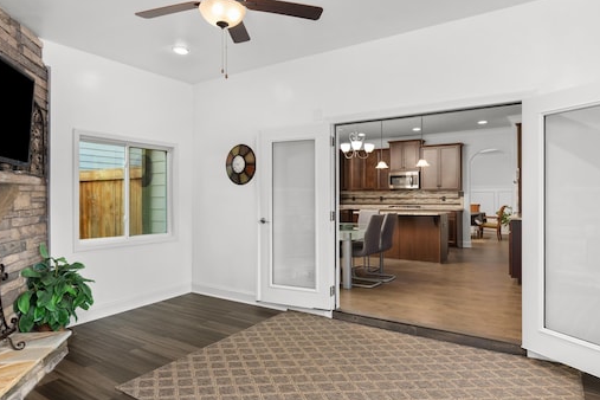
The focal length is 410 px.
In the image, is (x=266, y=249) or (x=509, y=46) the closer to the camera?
(x=509, y=46)

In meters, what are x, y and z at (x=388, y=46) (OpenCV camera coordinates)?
(0.85, -1.46, 3.81)

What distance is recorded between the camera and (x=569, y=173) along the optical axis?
2922 mm

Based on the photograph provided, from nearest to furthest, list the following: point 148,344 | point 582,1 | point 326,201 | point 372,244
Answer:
point 582,1 < point 148,344 < point 326,201 < point 372,244

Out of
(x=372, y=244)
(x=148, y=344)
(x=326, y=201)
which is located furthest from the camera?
(x=372, y=244)

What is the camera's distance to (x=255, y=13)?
3.29 metres

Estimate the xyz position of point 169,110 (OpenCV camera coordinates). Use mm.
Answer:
(-1616, -1112, 5023)

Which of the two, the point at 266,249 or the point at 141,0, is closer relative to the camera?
the point at 141,0

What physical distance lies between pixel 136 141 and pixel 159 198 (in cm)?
82

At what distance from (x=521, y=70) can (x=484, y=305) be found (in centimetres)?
243

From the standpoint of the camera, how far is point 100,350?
3.38m

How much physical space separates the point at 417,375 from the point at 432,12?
281 centimetres

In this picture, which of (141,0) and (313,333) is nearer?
(141,0)

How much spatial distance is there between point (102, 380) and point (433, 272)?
4.71 metres

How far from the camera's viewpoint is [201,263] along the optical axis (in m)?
5.24

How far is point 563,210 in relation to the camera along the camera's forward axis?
295 centimetres

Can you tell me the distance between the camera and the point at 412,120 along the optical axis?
795cm

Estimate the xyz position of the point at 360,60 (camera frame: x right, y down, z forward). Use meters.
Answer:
(0.60, -1.38, 3.98)

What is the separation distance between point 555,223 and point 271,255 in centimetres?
272

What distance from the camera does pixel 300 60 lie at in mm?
4369

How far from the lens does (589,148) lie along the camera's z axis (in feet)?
9.24

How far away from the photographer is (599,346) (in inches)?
107

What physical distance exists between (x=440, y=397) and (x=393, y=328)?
3.97 feet
